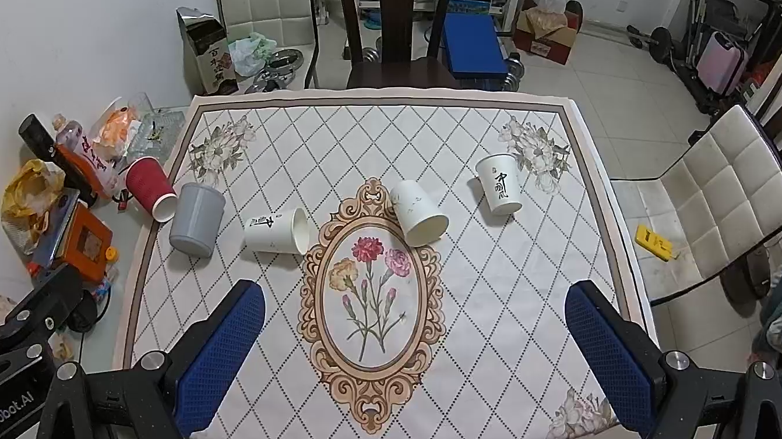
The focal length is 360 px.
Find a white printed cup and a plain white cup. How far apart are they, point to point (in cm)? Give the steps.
White printed cup: pixel (277, 232), depth ≈ 49.0 cm
Plain white cup: pixel (422, 222), depth ≈ 51.0 cm
Difference across the image ≈ 21.1 cm
Depth difference = 51.0 - 49.0 = 2.0 cm
Distance = sqrt(difference across the image^2 + depth difference^2) = sqrt(21.1^2 + 2.0^2) = 21.2 cm
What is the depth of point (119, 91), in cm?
68.9
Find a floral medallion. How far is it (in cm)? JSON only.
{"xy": [370, 317], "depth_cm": 48.7}
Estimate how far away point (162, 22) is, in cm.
84.1
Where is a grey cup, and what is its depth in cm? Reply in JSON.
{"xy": [199, 211], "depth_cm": 49.0}
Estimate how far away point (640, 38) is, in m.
2.36
